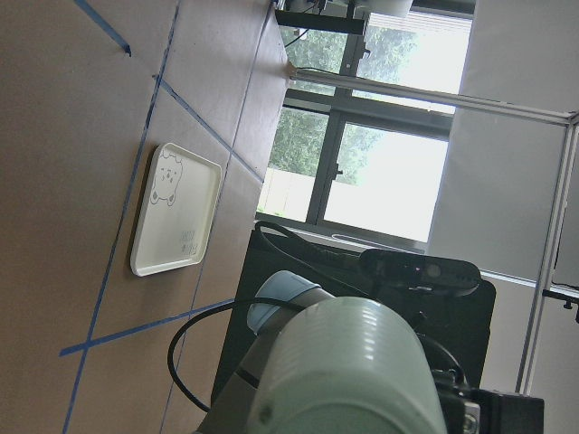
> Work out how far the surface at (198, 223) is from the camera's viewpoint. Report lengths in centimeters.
90.9 centimetres.
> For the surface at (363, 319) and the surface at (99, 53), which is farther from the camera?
The surface at (99, 53).
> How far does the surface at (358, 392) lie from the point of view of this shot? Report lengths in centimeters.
13.7 centimetres.
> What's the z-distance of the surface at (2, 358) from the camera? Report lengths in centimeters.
43.6 centimetres.
